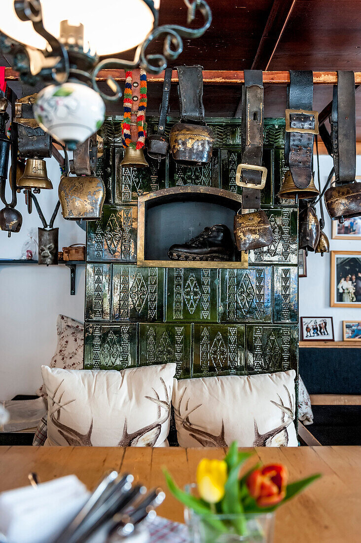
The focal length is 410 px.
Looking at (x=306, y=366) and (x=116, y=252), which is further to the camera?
(x=306, y=366)

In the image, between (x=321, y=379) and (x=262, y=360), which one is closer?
(x=262, y=360)

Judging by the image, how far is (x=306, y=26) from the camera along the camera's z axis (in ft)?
6.97

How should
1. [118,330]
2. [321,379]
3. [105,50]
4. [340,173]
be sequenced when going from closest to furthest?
[105,50] → [340,173] → [118,330] → [321,379]

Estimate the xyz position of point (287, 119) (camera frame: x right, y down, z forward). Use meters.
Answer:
(0.51, -0.72, 1.96)

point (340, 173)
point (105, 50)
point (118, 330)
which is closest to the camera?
point (105, 50)

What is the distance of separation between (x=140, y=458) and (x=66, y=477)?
0.61 metres

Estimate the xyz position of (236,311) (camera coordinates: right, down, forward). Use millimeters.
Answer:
(330, 232, 2420)

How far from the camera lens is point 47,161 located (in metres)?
3.74

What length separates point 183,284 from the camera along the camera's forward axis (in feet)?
7.89

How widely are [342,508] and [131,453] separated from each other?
28.0 inches

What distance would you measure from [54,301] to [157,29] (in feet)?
9.76

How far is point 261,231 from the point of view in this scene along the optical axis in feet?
6.88

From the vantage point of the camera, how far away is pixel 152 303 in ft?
7.84

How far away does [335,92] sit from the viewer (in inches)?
80.4

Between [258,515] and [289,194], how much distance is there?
1.78m

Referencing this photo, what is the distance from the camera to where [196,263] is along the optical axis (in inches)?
93.7

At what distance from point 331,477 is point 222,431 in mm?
740

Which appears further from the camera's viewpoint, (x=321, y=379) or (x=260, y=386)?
(x=321, y=379)

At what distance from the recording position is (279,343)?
2.42 meters

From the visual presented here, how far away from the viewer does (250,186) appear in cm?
205

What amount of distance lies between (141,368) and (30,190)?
3.93ft

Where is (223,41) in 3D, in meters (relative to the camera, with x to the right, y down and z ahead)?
(0.24, -1.27, 2.28)
